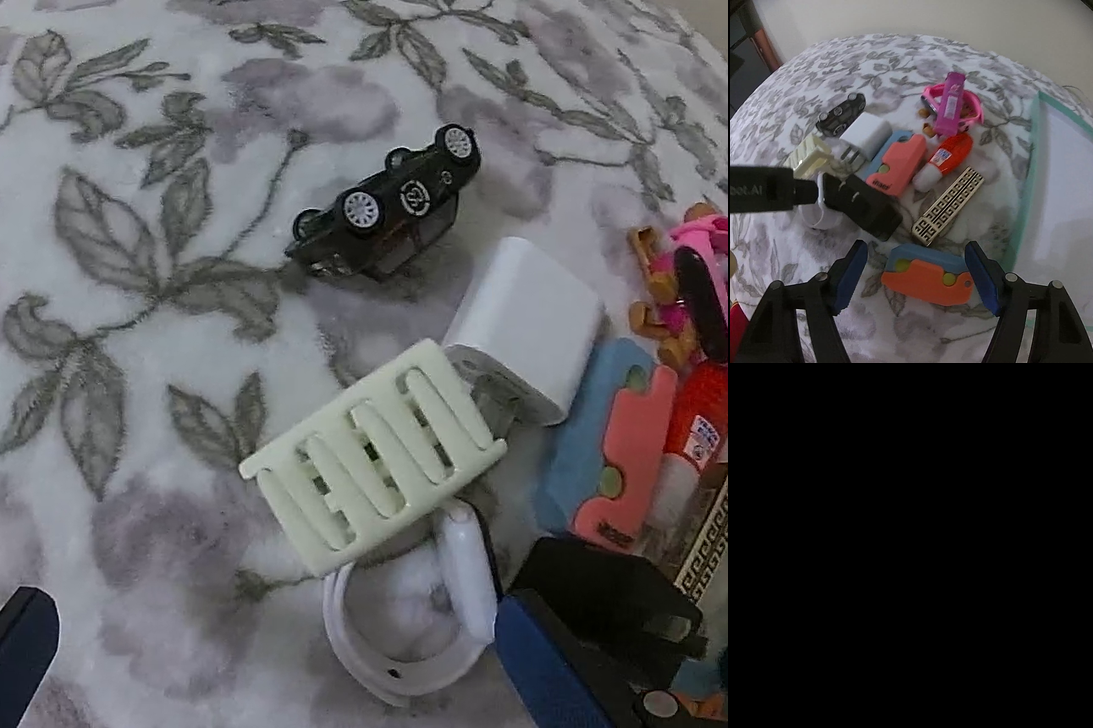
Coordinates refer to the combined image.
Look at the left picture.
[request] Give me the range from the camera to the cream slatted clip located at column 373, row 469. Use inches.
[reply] I'd estimate 4.2 inches.
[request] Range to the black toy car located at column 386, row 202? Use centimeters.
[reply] Depth: 14.0 centimeters.
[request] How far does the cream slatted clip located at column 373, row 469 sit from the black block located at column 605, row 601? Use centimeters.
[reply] Close to 7.1 centimeters.
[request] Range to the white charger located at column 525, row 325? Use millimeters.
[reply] 146 millimeters or so.
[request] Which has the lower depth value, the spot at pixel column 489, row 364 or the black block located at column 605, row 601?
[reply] The black block located at column 605, row 601 is closest.
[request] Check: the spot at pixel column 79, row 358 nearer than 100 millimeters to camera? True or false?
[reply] False.
